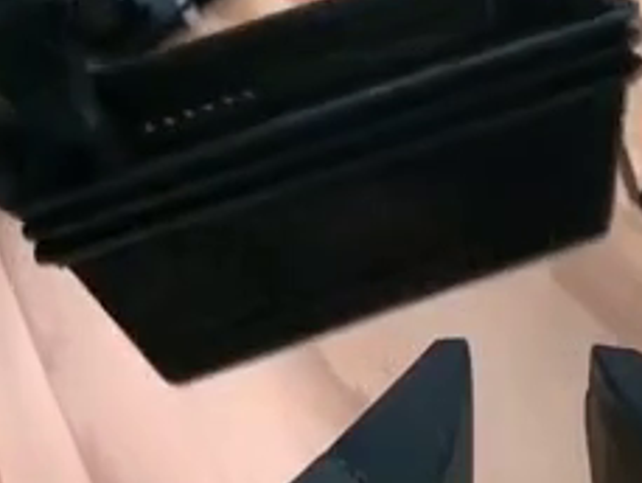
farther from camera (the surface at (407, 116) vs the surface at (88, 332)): The surface at (88, 332).
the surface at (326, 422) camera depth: 0.471 m.
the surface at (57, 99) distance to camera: 0.247 m.
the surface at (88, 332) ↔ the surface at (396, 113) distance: 0.415 m.
